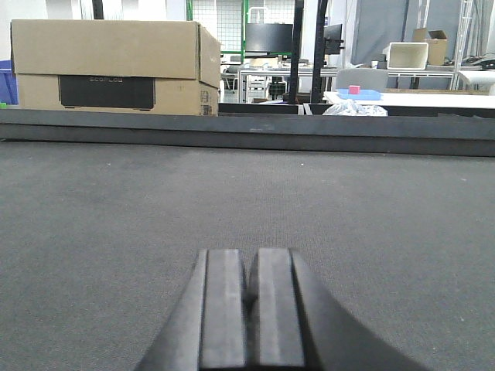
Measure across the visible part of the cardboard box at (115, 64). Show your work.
Real span ≈ 21.0 cm
Edges: (114, 111), (116, 21)
Apparent span = √((116 - 114)² + (111 - 21)²) = 90 px
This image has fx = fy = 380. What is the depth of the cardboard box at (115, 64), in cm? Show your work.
Depth = focal length × real span / apparent span = 380 × 21.0 / 90 = 88.7 cm
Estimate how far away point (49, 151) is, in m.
0.882
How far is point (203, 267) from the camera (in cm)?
10.2
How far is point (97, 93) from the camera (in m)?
0.942
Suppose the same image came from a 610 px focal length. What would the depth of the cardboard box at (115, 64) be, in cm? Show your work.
Depth = focal length × real span / apparent span = 610 × 21.0 / 90 = 142.3 cm
